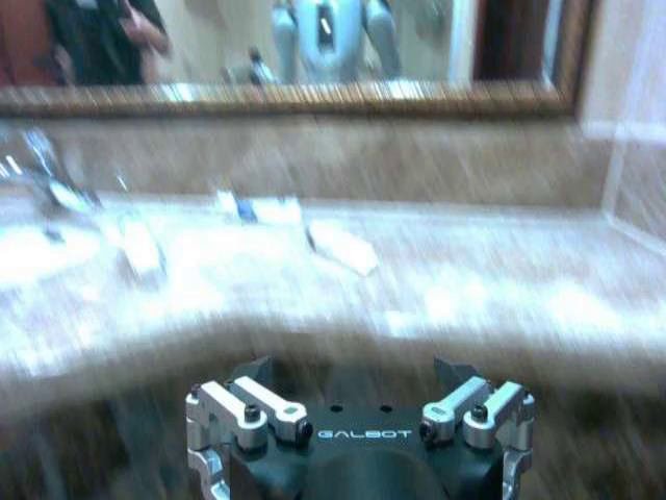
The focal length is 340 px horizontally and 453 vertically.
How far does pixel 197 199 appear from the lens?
0.747 meters
